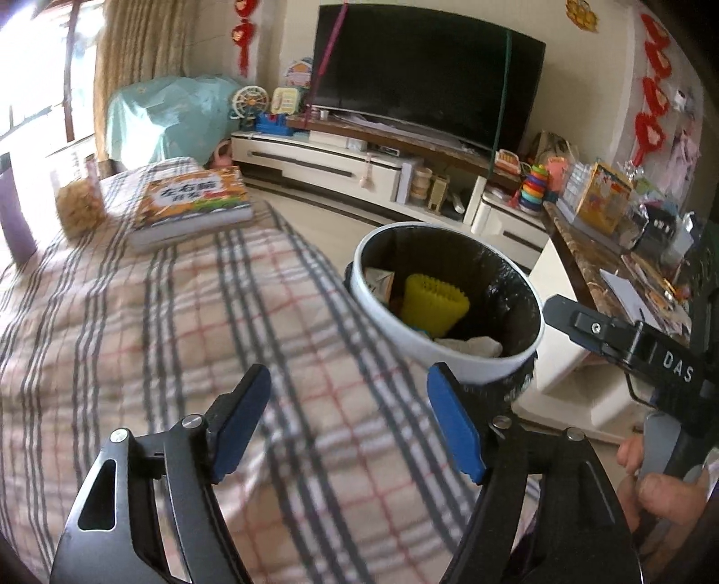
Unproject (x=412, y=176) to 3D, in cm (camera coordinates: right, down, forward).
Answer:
(32.1, -57.8, 123.8)

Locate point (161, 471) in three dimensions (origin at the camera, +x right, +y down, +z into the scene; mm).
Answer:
(-55, 53, 57)

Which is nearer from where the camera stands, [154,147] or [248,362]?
[248,362]

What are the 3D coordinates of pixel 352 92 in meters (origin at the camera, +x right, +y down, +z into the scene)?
(0.037, -1.110, 1.224)

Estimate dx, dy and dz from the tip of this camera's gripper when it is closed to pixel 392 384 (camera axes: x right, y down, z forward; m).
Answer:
(0.032, 0.027, 0.052)

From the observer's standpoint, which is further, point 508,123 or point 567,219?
point 508,123

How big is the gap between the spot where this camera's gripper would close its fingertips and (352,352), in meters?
0.066

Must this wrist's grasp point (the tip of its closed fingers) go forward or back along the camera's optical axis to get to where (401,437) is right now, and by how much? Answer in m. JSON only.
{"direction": "forward", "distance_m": 0.024}

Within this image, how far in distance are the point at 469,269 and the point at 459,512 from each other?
279 mm

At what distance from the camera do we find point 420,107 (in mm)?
1126

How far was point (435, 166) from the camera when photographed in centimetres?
135.7

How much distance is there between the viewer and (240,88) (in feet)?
4.580

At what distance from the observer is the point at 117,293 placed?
0.203m

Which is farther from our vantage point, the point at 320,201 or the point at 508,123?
the point at 320,201

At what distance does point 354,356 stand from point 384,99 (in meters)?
1.472

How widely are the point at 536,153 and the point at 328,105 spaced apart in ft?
3.857

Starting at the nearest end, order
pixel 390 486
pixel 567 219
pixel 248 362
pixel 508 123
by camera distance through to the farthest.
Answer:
pixel 390 486 < pixel 248 362 < pixel 567 219 < pixel 508 123

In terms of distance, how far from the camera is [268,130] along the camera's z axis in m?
1.461

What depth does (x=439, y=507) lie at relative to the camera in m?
0.123

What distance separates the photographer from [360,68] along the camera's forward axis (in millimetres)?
1112

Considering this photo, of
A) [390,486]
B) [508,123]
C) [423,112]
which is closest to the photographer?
[390,486]

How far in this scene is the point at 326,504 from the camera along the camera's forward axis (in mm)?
123

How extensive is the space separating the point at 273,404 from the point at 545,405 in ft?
2.500

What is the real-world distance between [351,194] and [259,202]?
1.116 meters

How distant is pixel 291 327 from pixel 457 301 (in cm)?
21.9

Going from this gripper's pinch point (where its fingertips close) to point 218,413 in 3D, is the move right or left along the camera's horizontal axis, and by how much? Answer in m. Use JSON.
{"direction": "left", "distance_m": 0.039}

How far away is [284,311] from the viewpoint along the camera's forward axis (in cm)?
21.2
